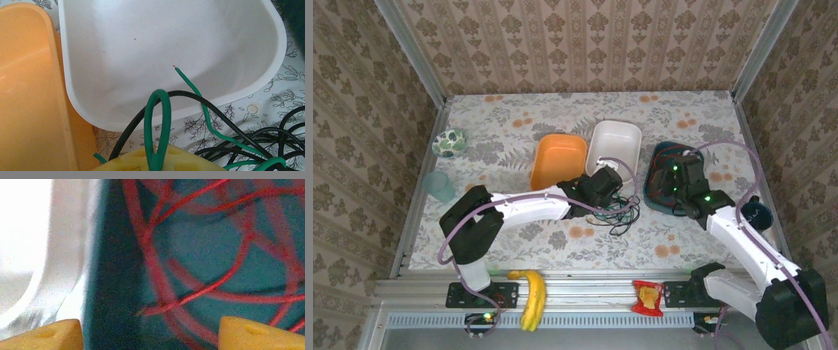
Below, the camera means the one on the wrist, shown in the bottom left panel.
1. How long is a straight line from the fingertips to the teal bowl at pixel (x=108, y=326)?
9.5 centimetres
